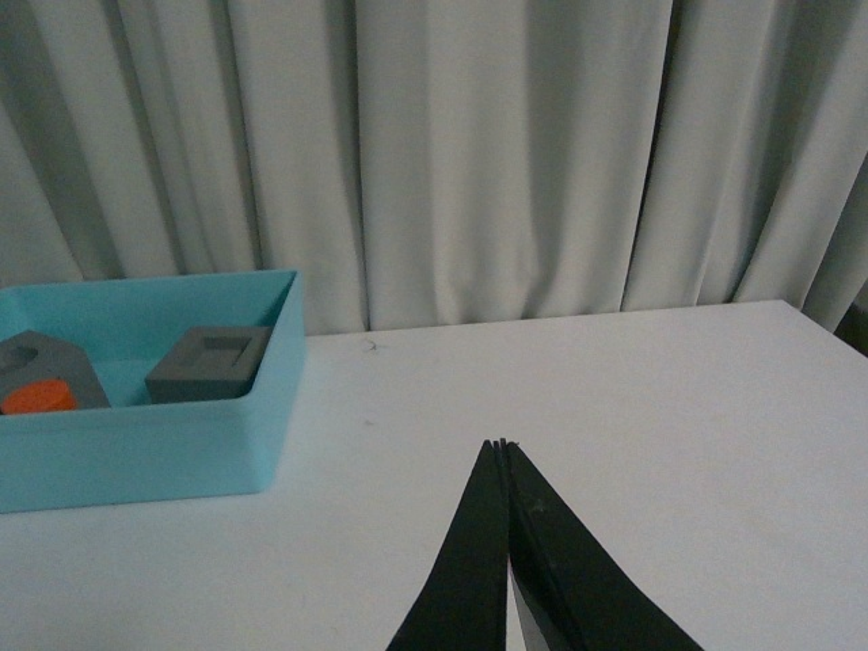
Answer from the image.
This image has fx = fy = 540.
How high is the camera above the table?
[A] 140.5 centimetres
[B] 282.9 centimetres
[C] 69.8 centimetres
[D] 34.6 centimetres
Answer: D
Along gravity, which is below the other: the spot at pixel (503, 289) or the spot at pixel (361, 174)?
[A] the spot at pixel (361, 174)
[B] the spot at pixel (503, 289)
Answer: B
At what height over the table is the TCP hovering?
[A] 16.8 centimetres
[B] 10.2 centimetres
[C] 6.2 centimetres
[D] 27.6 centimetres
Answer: D
